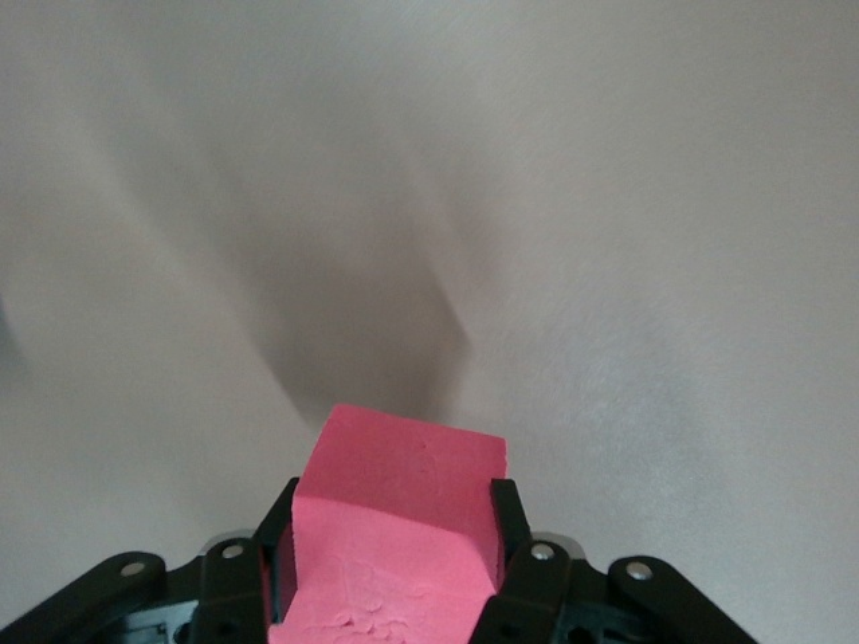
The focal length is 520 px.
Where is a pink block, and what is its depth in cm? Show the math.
Position in the image: (395, 529)
Endpoints: (294, 521), (498, 558)
Size in the image = √((498 - 294)² + (558 - 521)²) = 207 px
Real size ≈ 5.4 cm
Distance = focal length × real size / size in the image = 520 × 5.4 / 207 = 13.6 cm
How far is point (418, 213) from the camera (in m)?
0.20
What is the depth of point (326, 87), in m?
0.19
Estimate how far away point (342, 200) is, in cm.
20.5
